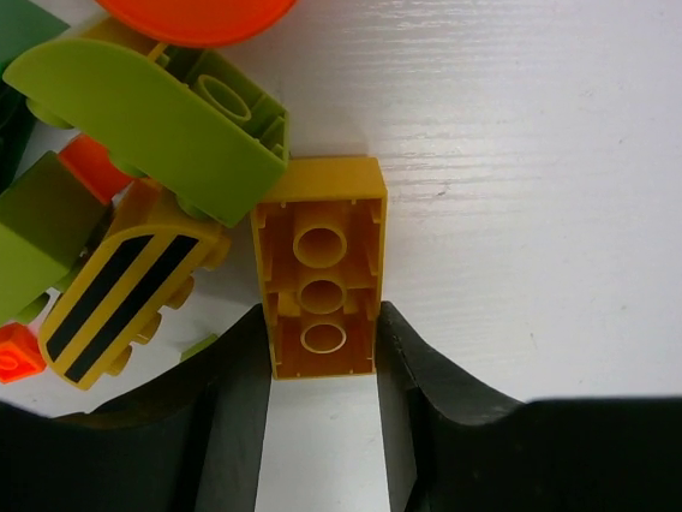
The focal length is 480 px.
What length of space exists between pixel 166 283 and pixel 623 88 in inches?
4.92

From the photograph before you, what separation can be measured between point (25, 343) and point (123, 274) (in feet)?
0.23

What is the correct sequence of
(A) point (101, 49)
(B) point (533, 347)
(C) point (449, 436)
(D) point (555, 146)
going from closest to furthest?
(C) point (449, 436) < (A) point (101, 49) < (D) point (555, 146) < (B) point (533, 347)

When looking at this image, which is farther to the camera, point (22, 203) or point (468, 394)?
point (22, 203)

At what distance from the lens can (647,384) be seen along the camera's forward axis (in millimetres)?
206

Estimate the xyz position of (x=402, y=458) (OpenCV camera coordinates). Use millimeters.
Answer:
(11, 36, 84)

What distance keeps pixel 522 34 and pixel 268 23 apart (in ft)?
0.20

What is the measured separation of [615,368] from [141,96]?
0.662 feet

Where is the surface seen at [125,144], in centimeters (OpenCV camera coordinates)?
(-4.0, -2.0, 8.7)

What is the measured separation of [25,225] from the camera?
3.89 inches

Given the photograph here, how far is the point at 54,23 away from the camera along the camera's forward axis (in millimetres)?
96

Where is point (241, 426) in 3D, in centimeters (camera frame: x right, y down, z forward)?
(-2.0, 3.5, 9.7)

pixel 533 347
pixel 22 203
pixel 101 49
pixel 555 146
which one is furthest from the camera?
pixel 533 347

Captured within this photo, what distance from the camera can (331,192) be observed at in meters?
0.11

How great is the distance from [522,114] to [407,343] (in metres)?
0.07

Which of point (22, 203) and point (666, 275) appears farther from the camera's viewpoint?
point (666, 275)

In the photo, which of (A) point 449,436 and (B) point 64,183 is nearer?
(A) point 449,436

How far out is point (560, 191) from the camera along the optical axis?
139mm

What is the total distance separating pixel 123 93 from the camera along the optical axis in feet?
0.27

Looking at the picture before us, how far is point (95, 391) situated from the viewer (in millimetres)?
172

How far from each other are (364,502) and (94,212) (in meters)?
0.20

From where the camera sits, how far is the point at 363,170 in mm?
116

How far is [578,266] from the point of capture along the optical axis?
158 millimetres
